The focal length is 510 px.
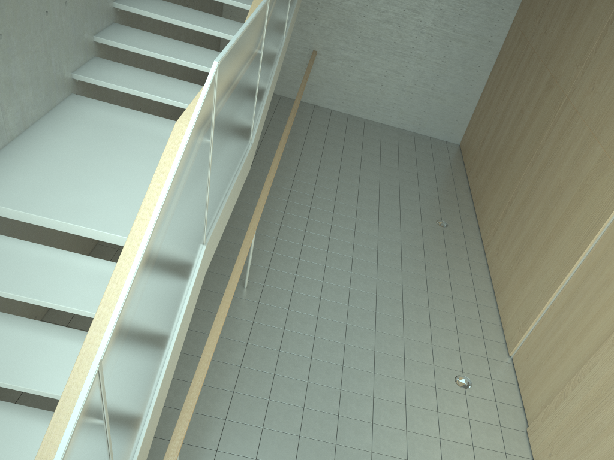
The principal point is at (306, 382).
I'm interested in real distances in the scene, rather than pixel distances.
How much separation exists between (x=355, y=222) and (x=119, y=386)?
5621 mm

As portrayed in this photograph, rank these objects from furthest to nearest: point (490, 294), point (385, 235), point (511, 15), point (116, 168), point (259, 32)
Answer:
point (511, 15) → point (385, 235) → point (490, 294) → point (116, 168) → point (259, 32)

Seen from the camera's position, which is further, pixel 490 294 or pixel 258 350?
pixel 490 294

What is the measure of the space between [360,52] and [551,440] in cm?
767

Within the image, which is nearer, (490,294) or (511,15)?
(490,294)

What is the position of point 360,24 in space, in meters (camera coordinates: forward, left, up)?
(8.53, -0.90, 6.00)

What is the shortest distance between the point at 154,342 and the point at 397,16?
8649 mm

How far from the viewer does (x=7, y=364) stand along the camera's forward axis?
2691 mm

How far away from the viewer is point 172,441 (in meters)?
3.08

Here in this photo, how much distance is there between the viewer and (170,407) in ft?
14.1

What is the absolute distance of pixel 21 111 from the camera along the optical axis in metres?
3.60

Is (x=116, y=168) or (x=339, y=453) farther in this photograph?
(x=339, y=453)

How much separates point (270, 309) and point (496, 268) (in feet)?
10.5

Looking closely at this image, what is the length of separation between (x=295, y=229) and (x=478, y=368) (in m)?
2.89

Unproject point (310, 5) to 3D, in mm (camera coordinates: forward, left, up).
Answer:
(8416, -54, 6239)

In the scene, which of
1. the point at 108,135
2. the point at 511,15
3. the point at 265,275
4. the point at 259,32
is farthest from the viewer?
the point at 511,15

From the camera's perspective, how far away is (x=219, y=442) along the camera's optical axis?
4.16m

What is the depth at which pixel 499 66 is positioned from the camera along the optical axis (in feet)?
27.7

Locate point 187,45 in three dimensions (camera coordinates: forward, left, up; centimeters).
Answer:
(472, 110, 313)

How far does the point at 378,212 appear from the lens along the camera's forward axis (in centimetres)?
729

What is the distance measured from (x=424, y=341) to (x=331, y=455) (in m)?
1.99

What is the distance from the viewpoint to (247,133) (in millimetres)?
3905

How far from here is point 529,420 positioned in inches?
199
